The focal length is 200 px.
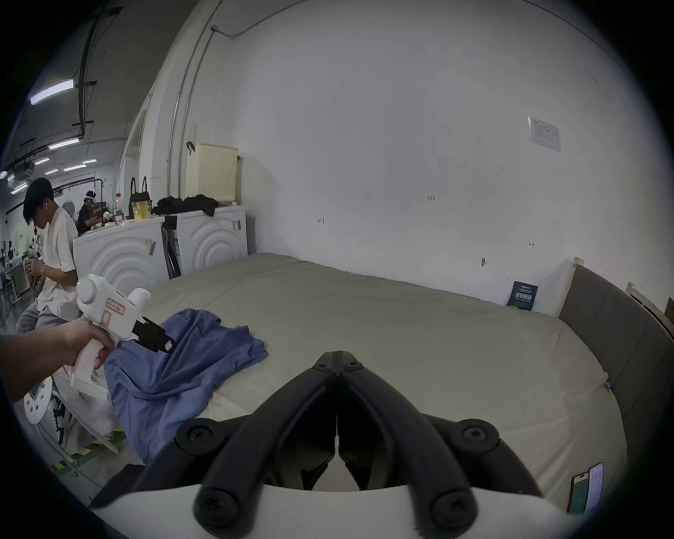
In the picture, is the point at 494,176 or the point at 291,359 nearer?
the point at 291,359

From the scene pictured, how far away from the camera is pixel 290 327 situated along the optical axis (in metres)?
0.60

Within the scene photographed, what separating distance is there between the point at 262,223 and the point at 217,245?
0.42m

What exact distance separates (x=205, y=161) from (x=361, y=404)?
1.63 meters

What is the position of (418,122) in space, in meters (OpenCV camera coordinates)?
(0.433, -0.778, 0.810)

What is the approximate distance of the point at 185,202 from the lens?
3.282 feet

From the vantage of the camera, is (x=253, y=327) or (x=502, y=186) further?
(x=502, y=186)

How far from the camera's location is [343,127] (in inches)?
39.08

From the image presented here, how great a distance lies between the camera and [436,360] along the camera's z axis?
1.551 ft

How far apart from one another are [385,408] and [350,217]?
1.14 m

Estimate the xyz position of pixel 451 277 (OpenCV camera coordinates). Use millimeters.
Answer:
(621, 39, 965)

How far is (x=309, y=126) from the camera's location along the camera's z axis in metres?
1.08

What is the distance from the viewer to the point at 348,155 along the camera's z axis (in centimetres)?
103.7

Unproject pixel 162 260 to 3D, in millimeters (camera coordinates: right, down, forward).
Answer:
(-995, -55, 847)

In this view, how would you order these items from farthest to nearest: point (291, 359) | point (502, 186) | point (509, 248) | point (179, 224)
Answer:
point (179, 224)
point (509, 248)
point (502, 186)
point (291, 359)

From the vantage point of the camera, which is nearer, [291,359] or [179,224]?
[291,359]

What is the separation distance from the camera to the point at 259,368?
1.402 ft

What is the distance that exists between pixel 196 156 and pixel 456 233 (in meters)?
1.75

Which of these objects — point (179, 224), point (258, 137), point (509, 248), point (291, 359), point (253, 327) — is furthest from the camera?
point (258, 137)

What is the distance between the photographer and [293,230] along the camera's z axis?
1.35 meters

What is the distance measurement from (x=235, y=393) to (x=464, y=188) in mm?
1196

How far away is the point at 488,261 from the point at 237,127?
7.077 feet

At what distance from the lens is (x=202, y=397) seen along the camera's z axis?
0.994 ft
